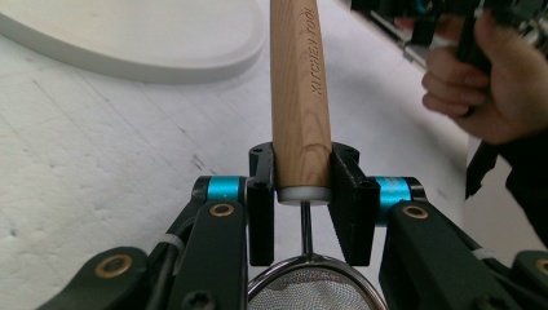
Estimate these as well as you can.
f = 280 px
| sensor-to-handle @ (299, 97) distance | 3 inches. |
| deeper object, the spot at (480, 17) vs the spot at (208, 160) | The spot at (480, 17). |
| viewer distance to the spot at (336, 140) | 8 inches. |
| viewer distance to the spot at (402, 150) | 10 inches. |
| more distant: the spot at (61, 203) or the spot at (484, 118) | The spot at (484, 118). |
| depth of the spot at (508, 20) | 7 inches. |
